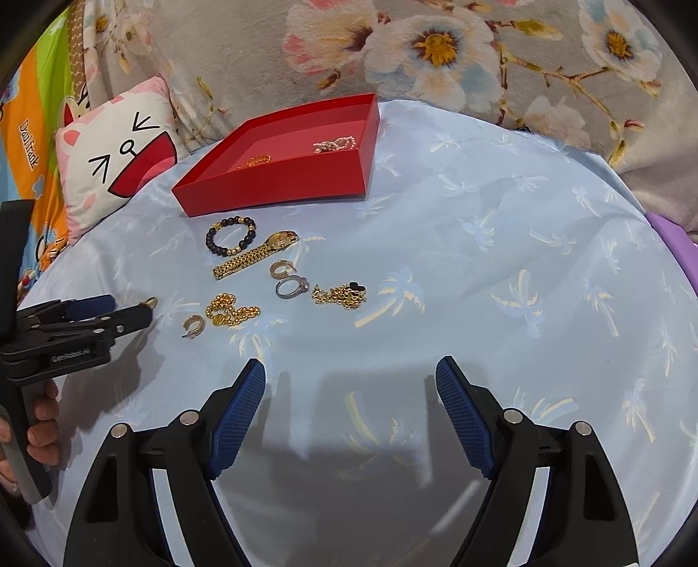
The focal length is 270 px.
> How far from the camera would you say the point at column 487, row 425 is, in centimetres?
The camera is 6.8 cm from the point at column 487, row 425.
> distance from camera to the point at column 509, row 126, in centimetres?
I'd estimate 33.1 cm.
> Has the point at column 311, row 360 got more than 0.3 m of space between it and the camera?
no
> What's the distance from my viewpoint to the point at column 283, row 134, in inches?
The depth is 16.5 in.
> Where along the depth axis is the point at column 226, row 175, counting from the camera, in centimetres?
I'd estimate 24.4 cm.
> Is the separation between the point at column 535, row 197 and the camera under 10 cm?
no
